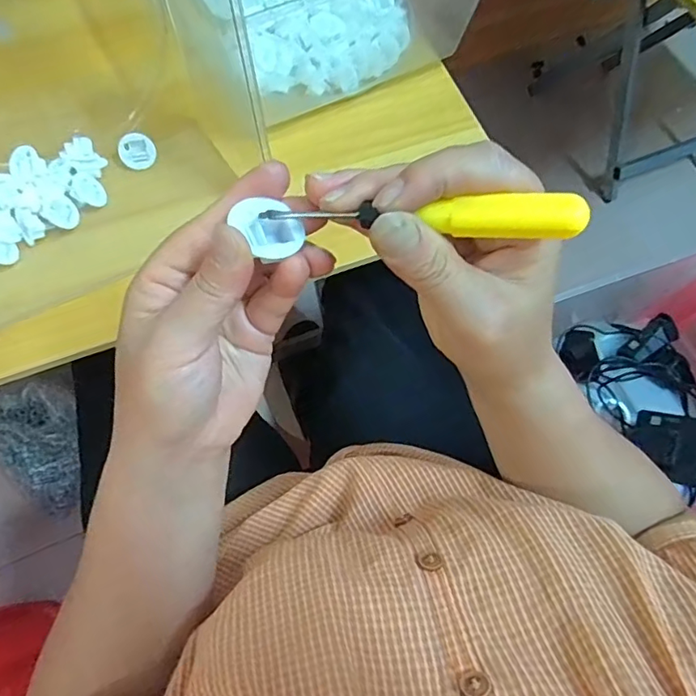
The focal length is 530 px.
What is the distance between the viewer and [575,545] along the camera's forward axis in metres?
0.279

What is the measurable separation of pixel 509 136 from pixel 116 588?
6.063ft

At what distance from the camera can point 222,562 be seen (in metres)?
0.387

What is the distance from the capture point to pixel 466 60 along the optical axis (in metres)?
1.676

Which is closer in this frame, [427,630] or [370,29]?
[427,630]

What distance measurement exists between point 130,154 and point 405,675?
495mm

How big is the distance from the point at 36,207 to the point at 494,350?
0.448 metres

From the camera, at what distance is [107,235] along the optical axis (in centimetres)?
51.8

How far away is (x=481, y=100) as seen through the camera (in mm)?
1746

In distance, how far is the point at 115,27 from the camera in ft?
1.984

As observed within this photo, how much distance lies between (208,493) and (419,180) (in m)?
0.195

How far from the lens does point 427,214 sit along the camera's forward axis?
8.03 inches

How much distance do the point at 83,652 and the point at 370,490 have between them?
0.193 metres

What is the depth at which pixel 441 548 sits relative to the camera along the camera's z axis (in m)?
0.288

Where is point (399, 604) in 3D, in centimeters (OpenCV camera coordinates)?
(2.5, 12.4, 25.8)

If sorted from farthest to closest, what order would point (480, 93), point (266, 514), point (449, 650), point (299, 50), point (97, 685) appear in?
1. point (480, 93)
2. point (299, 50)
3. point (266, 514)
4. point (97, 685)
5. point (449, 650)

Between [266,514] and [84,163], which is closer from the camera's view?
[266,514]

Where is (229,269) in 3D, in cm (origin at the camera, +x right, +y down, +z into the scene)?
(-4.8, -3.2, 21.8)

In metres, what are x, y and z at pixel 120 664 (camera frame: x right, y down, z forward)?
(-0.126, 0.175, 0.294)

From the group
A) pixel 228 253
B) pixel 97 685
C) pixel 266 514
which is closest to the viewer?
pixel 228 253

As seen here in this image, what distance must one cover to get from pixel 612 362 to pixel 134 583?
62.6cm

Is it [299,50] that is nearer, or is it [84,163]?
[84,163]

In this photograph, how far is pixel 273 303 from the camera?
25.0 centimetres
